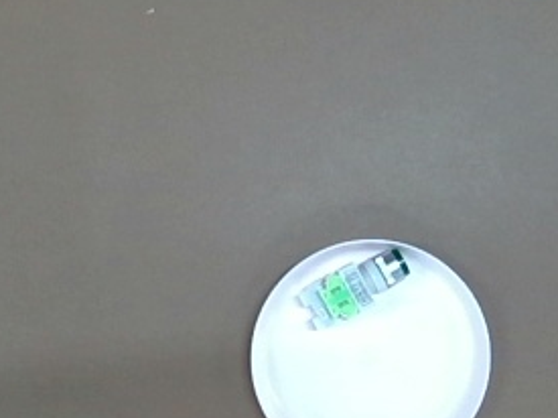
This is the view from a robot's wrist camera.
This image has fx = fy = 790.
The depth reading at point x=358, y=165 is 62.2 centimetres.
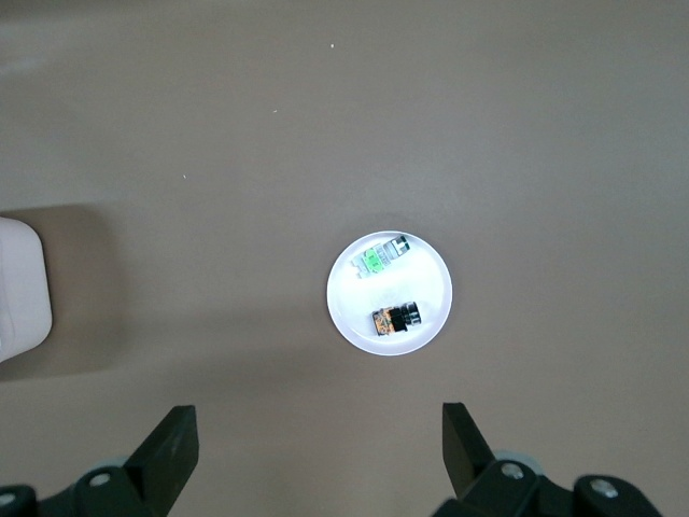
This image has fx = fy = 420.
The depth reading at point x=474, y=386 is 63.4 centimetres.
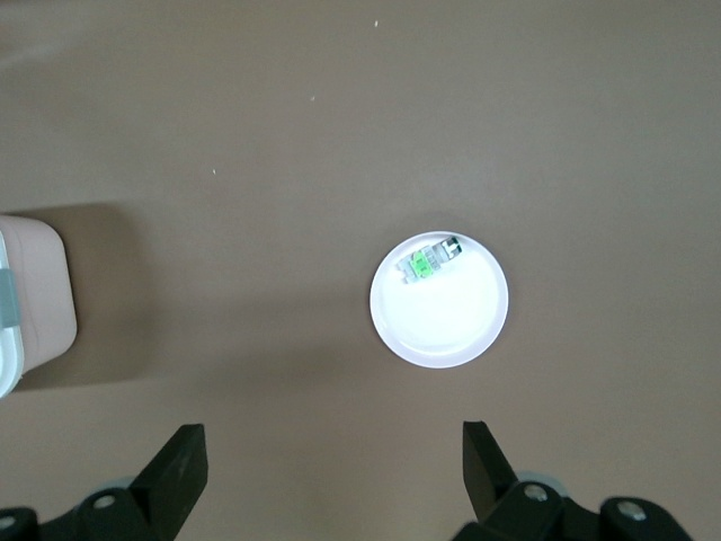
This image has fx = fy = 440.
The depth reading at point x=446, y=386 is 60.9 centimetres.
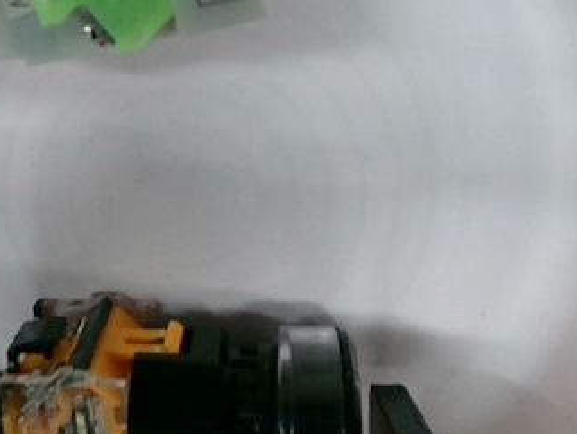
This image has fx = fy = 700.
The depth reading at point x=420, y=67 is 13.3 centimetres.
